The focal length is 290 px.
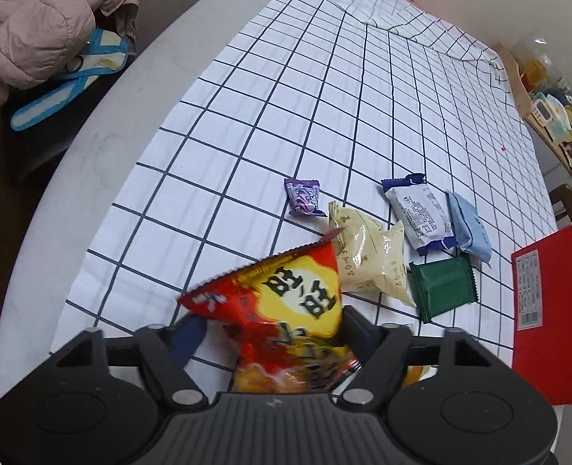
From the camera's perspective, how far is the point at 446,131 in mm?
365

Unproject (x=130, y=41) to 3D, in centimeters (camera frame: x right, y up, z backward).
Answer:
(-49.6, 62.7, -69.6)

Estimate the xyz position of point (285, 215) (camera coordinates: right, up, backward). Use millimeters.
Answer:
(0, 13, -226)

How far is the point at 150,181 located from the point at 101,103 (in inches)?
4.23

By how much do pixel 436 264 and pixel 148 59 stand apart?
360mm

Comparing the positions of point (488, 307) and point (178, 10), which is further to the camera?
point (178, 10)

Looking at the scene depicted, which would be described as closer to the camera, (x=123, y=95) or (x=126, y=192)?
(x=126, y=192)

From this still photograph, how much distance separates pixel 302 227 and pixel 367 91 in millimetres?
224

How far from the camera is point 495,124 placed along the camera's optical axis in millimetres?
471

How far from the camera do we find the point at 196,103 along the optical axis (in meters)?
0.242

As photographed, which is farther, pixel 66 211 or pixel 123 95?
pixel 123 95

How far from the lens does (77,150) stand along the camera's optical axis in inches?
7.46

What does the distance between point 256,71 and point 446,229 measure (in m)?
0.259

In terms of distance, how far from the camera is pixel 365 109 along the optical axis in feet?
1.030

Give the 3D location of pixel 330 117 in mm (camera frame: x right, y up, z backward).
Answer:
(47, 121, -287)

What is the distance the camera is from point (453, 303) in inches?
9.44

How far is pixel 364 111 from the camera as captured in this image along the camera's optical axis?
0.312 m

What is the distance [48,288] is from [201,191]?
136 mm

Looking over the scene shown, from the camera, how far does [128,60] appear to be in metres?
0.621

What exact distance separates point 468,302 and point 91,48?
3.172 feet

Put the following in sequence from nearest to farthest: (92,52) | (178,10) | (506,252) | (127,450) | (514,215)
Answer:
(127,450) < (506,252) < (514,215) < (92,52) < (178,10)

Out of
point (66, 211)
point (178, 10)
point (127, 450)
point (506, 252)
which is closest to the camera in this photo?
point (127, 450)

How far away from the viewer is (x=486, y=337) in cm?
25.2
